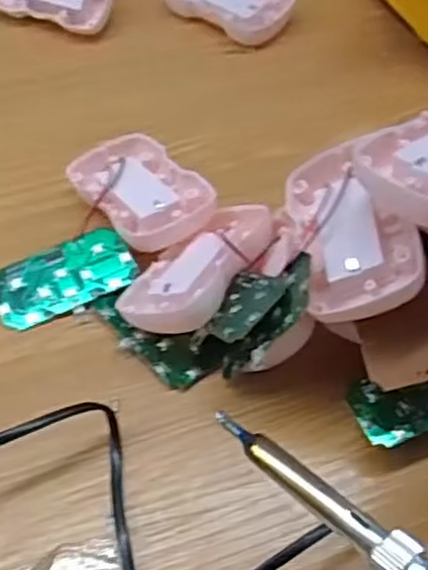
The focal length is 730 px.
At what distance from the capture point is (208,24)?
1.781ft

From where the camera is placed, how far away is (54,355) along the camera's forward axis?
37.0cm

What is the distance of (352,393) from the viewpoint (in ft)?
1.12

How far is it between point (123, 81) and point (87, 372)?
0.24 metres

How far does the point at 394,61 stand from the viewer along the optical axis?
0.52 meters

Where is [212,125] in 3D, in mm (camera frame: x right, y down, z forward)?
(0, -101, 496)

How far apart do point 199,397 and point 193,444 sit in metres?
0.03

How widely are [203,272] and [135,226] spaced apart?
0.196 ft

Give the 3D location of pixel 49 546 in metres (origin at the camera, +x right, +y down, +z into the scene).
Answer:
(-0.072, 0.114, 0.309)

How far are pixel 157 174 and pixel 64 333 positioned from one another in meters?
0.11

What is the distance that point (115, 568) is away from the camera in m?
0.30

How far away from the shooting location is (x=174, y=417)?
352 millimetres

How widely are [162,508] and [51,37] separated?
35.3 cm

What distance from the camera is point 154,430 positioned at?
34.6 centimetres

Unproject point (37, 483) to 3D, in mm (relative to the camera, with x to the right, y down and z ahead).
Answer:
(-80, 91, 325)

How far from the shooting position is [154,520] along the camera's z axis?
319 mm

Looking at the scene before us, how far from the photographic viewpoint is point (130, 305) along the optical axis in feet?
1.22
